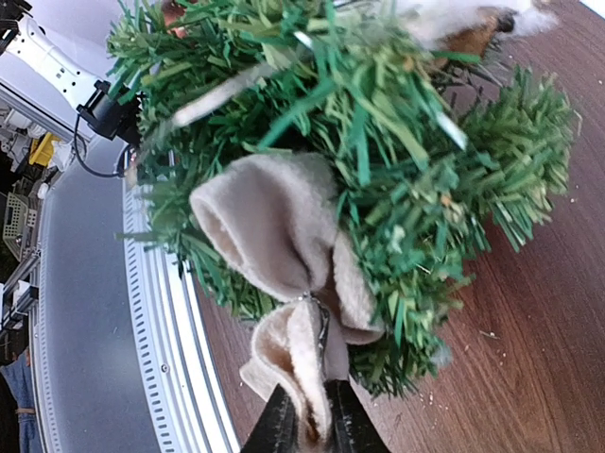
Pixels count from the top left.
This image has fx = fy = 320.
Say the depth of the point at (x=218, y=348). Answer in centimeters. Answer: 33.0 centimeters.
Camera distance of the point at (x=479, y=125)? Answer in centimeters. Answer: 8.8 centimeters.
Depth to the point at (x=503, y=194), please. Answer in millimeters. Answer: 85 millimeters.
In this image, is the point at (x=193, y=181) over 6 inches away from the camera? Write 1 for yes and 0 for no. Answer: 0
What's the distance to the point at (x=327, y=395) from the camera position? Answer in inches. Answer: 3.1 inches.
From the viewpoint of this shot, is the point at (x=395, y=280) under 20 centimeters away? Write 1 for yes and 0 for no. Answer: 1
